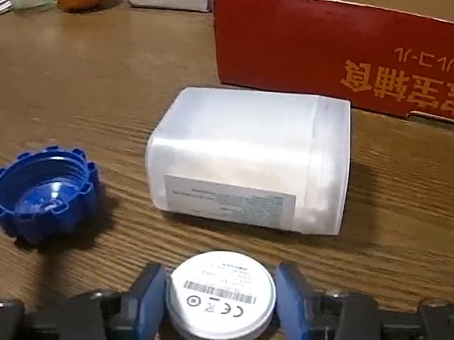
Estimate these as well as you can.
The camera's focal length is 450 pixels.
Euclidean distance the red cardboard box at (401, 77) to the white round disc at (220, 300):
18.2 cm.
the frosted white plastic box at (250, 161) measured width:
8.1 cm.
nearer of the white round disc and the frosted white plastic box at (250, 161):
The white round disc.
